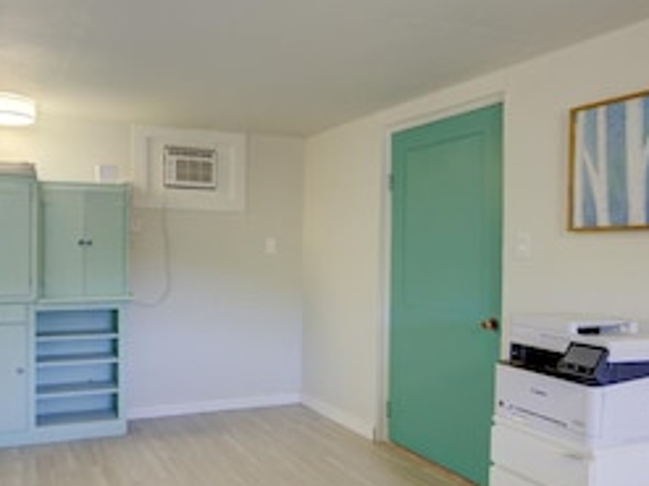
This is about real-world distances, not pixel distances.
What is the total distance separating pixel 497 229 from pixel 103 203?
8.10 ft

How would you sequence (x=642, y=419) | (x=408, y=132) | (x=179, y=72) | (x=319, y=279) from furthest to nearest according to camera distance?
(x=319, y=279)
(x=408, y=132)
(x=179, y=72)
(x=642, y=419)

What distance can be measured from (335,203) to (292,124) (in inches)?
25.6

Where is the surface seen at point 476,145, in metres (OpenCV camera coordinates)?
(0.77, -0.49, 3.48)

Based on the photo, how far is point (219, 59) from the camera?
121 inches

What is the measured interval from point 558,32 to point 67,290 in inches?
122

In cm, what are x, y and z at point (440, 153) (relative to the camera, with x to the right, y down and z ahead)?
(63, -49, 374)

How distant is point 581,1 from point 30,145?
3.39 m

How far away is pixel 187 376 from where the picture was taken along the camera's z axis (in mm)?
4667

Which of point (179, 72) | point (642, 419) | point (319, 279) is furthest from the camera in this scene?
point (319, 279)

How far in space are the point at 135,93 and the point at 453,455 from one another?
2.78 meters

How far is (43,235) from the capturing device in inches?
152

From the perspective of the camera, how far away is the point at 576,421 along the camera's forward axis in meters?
2.14

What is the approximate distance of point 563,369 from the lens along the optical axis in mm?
2220

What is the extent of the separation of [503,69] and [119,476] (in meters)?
2.92

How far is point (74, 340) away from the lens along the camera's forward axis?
4.14 meters

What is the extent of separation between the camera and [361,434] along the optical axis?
167 inches

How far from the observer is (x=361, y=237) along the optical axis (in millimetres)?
4366

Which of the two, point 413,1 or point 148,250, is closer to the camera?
point 413,1

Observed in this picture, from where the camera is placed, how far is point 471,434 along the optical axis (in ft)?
11.1

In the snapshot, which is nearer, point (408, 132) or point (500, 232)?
point (500, 232)

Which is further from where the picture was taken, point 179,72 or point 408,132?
point 408,132

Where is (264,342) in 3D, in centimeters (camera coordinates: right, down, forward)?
(-52, 83, 497)
